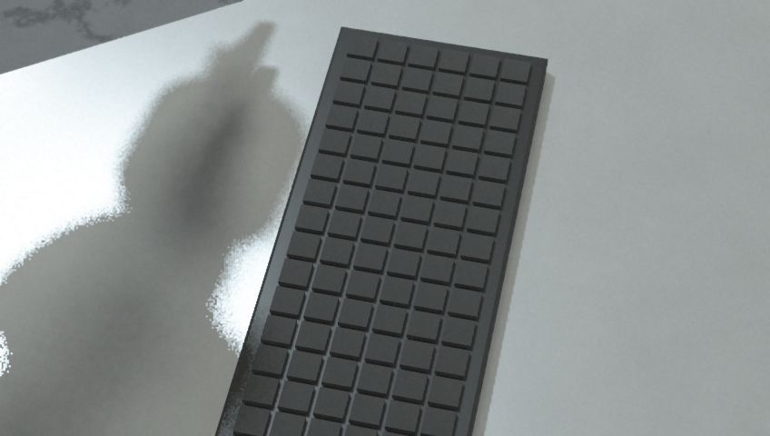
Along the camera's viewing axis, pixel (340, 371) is 0.860 meters out.
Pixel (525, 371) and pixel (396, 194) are 0.128 meters apart.
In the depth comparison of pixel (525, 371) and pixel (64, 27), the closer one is pixel (525, 371).
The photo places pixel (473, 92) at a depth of 0.974 meters.
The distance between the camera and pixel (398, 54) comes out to 0.992 meters.
